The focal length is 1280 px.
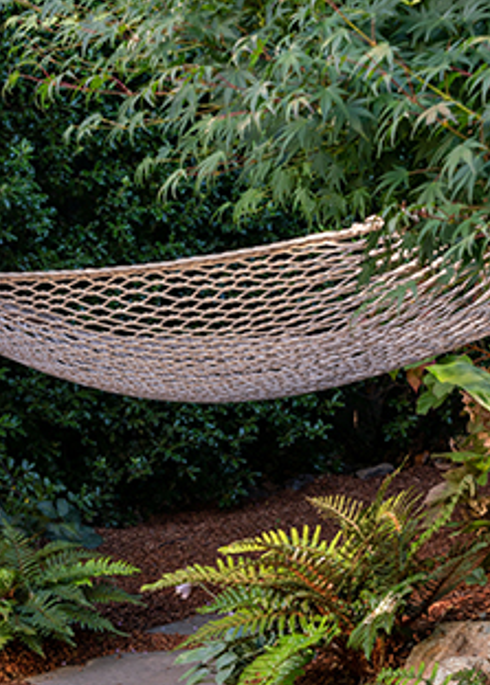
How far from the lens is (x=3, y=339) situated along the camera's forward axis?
413 centimetres

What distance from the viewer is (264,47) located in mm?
1634

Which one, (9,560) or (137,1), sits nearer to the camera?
(137,1)

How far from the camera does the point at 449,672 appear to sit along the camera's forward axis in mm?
2618

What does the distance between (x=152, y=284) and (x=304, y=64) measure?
7.60 ft

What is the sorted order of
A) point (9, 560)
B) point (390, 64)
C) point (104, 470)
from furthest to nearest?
point (104, 470) → point (9, 560) → point (390, 64)

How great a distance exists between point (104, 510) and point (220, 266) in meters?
3.25

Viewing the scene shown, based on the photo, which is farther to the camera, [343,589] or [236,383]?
[236,383]

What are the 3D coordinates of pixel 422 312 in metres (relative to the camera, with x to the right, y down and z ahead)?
(0.49, -0.08, 3.62)

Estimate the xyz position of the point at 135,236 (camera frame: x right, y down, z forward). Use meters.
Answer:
(-0.57, -0.54, 6.69)

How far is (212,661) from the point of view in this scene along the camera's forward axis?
3.51 m

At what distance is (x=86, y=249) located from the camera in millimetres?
6436

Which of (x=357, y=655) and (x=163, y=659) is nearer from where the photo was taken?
(x=357, y=655)

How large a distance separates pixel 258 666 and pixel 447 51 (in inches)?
68.7

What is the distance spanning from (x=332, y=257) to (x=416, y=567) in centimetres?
87

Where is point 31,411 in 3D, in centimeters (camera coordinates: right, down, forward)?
(-104, 34, 625)

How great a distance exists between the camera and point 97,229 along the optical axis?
656 centimetres

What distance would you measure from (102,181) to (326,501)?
11.4 ft

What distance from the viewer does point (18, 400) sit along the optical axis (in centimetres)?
626

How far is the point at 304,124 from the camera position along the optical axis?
4.89 feet

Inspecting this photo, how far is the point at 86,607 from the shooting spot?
4.45m

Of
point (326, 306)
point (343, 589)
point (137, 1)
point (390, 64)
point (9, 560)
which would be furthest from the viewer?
point (9, 560)

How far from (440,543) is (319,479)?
260 centimetres
